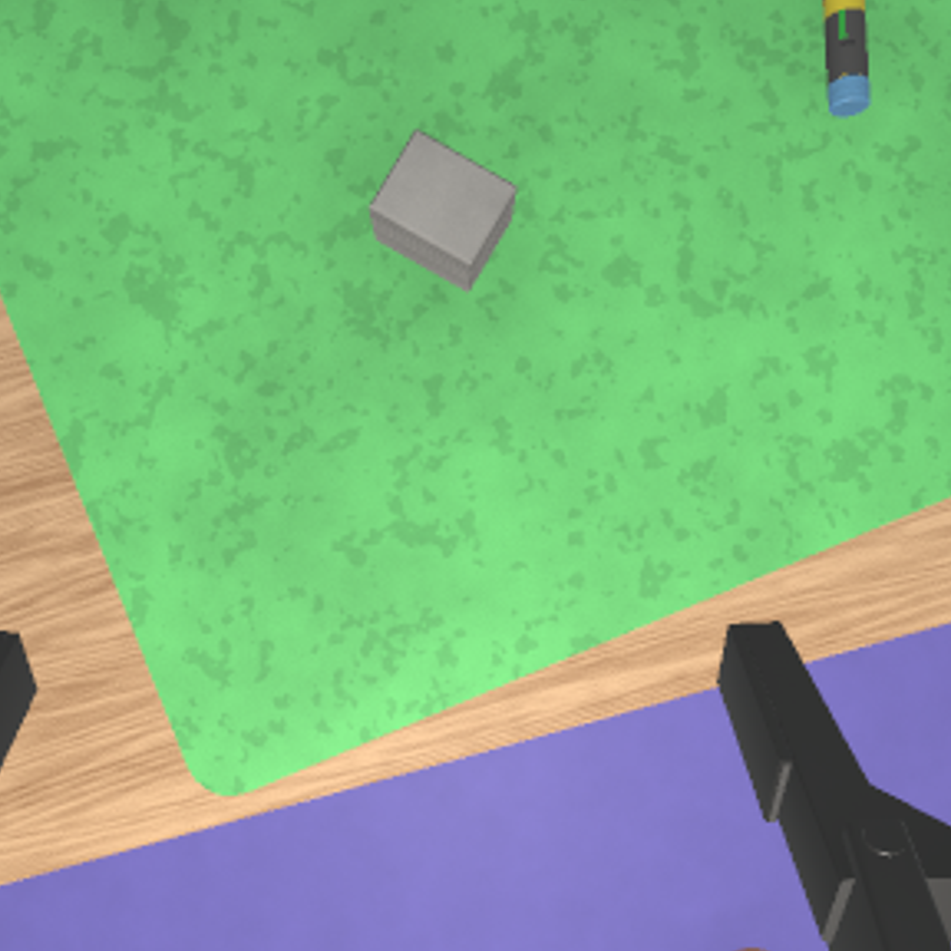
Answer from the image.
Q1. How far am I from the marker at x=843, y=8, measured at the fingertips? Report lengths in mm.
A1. 353

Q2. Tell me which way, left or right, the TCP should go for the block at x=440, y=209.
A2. right

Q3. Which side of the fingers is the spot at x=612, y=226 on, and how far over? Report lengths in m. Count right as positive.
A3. 0.08

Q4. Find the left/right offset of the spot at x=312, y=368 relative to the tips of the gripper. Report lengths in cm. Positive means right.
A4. -4

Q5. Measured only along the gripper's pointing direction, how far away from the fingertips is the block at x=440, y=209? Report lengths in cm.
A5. 24

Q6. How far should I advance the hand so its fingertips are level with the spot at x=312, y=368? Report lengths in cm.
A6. 24

